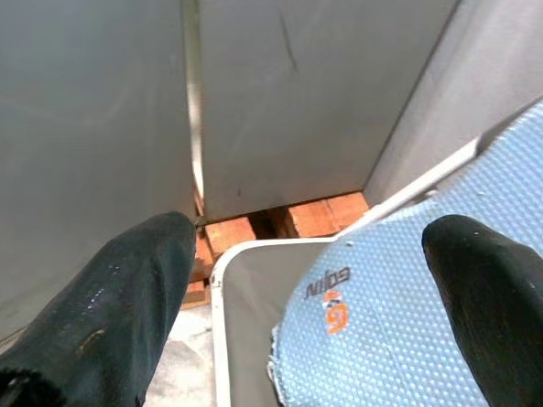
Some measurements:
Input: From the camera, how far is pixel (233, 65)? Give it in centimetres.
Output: 46.8 centimetres
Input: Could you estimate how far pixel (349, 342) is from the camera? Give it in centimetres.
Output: 33.1 centimetres
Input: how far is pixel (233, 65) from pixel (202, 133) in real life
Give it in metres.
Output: 0.114 metres
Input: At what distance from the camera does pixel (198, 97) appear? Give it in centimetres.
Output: 48.9 centimetres
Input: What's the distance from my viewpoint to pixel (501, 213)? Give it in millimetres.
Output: 296 millimetres
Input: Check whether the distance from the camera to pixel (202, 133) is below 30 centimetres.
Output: No
